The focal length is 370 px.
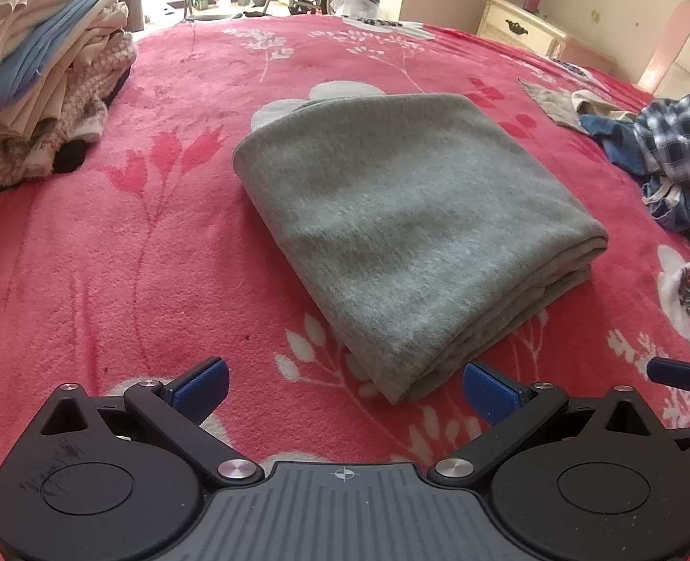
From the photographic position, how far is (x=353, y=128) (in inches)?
10.38

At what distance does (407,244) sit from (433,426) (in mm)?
108

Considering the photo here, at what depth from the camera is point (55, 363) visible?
17.6cm

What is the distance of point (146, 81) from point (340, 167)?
36.9 centimetres

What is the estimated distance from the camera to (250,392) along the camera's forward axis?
0.640 ft

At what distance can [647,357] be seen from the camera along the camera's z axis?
237 millimetres

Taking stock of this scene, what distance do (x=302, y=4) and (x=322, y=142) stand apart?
2101 millimetres

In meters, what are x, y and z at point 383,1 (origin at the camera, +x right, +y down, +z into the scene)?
(0.195, -1.416, 1.475)

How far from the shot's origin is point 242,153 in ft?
0.848

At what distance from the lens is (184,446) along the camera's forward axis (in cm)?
6.4

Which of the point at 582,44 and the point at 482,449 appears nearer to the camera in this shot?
the point at 482,449

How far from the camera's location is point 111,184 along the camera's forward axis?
27.8cm

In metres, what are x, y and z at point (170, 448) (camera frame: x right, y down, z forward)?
(-0.037, 0.035, 0.066)

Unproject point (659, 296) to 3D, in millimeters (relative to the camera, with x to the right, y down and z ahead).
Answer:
(337, 18, 289)

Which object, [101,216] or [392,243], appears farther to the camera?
[101,216]

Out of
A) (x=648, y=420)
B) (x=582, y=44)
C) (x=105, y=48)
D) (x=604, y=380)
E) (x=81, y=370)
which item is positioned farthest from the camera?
(x=582, y=44)

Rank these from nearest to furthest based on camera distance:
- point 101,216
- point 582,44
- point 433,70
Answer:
point 101,216, point 433,70, point 582,44

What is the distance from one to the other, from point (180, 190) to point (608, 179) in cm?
54.1

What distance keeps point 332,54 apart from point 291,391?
509 millimetres

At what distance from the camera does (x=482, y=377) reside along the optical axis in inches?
4.77

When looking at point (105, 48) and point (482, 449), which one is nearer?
point (482, 449)

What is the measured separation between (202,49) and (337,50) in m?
0.219

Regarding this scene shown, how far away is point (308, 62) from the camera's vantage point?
0.471 m
